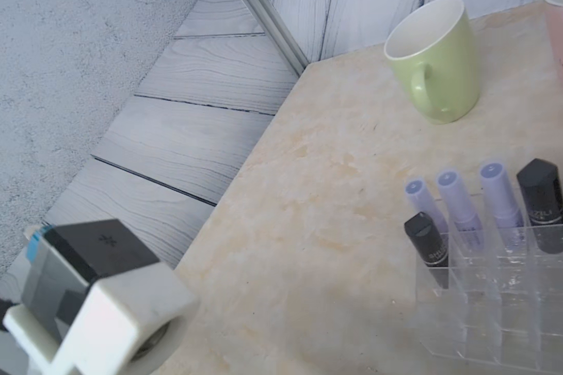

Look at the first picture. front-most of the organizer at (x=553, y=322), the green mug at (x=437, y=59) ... the organizer
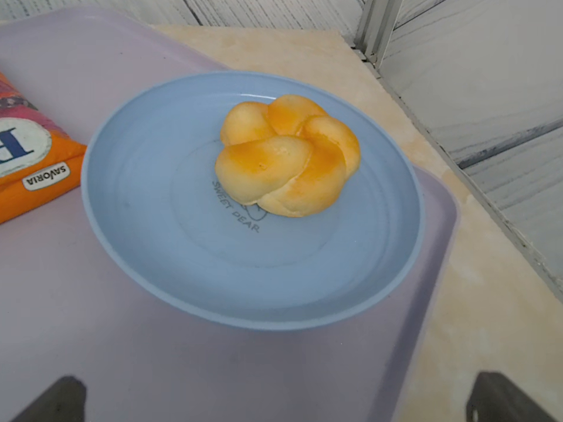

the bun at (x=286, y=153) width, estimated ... 8 centimeters
